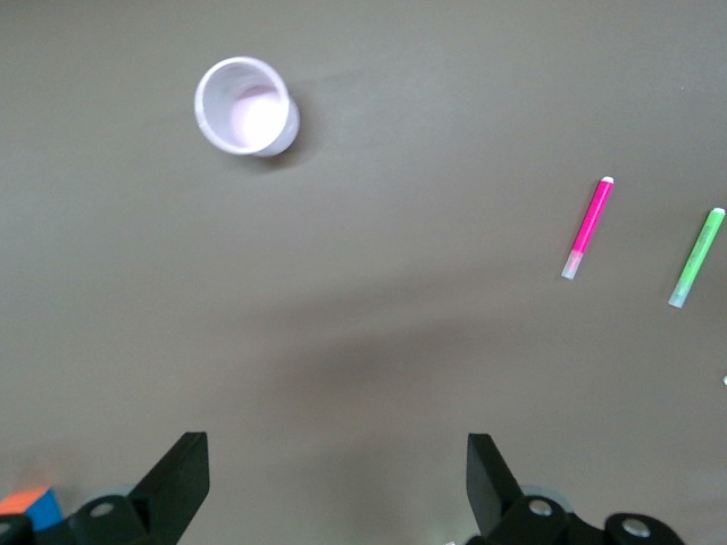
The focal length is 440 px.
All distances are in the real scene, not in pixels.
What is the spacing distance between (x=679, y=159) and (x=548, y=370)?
304 millimetres

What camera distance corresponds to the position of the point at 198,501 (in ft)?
0.460

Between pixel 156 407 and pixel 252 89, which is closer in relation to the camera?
pixel 252 89

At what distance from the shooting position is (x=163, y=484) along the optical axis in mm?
117

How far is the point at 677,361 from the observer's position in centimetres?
58.1

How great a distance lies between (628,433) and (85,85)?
818mm

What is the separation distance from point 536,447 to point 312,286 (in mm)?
381

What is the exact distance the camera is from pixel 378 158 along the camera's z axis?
0.522 metres

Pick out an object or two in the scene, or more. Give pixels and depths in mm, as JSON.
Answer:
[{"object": "green marker", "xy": [695, 258], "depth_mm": 546}]

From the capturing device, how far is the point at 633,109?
51.2 cm

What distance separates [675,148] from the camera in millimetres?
522

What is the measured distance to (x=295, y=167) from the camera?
20.62 inches

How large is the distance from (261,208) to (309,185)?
0.064 metres

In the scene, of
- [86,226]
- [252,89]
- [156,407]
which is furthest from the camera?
[156,407]

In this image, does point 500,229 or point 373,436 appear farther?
point 373,436

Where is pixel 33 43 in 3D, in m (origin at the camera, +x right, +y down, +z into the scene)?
(-0.375, -0.263, 0.493)

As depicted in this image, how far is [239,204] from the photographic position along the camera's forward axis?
533 millimetres

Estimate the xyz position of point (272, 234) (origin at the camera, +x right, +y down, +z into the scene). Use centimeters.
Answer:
(-11.6, -5.3, 54.0)
